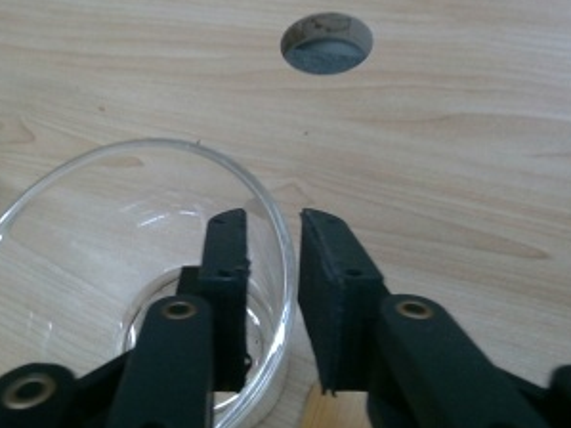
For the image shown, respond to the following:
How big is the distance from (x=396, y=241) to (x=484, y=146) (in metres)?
0.063

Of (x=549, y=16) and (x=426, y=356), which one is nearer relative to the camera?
(x=426, y=356)

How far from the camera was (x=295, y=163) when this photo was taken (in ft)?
0.643

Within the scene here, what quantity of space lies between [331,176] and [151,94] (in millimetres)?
110

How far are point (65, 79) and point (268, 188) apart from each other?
14.6 centimetres

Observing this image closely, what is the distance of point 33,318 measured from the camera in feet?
0.529

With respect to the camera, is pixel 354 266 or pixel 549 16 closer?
pixel 354 266

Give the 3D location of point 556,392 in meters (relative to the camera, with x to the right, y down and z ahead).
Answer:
(0.037, 0.025, 0.062)

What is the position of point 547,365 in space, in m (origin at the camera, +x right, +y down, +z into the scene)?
(0.088, 0.052, 0.151)

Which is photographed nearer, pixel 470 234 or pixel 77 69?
pixel 470 234

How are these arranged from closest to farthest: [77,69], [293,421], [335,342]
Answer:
[335,342]
[293,421]
[77,69]

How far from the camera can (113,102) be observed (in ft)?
0.728

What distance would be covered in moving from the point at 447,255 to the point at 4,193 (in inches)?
8.28

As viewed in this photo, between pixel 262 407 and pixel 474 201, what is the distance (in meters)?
0.119

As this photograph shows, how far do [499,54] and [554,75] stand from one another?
0.087 ft

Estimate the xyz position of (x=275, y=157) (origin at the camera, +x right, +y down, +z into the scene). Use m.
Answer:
(-0.005, -0.027, 0.198)

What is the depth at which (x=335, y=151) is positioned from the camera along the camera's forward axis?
19.8cm

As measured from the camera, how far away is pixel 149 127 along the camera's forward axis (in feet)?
0.695

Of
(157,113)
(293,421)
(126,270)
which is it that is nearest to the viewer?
(293,421)

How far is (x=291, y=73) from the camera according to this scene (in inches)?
8.81

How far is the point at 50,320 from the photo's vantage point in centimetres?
16.2

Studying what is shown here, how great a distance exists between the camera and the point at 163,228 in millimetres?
179

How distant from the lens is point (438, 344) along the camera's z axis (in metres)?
0.065
